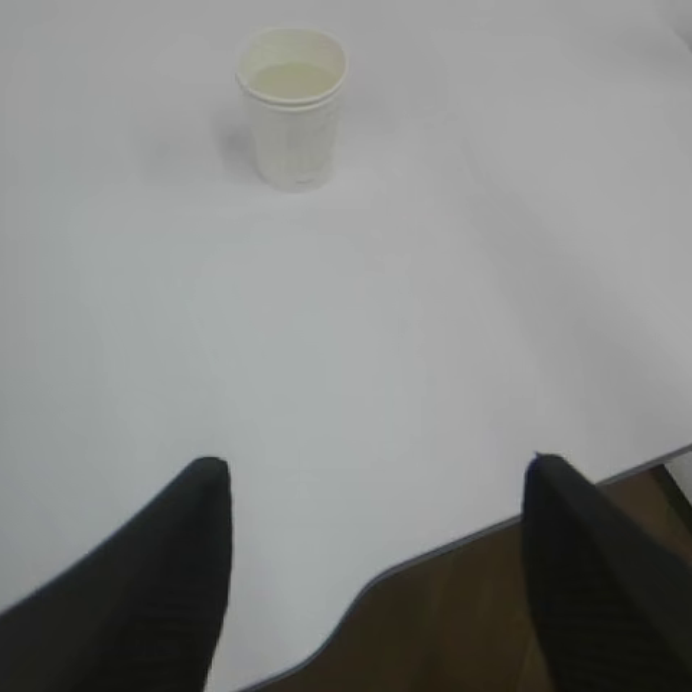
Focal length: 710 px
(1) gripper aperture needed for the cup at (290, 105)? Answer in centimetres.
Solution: 5.8 cm
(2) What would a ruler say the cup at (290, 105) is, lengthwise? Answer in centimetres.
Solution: 10.2 cm
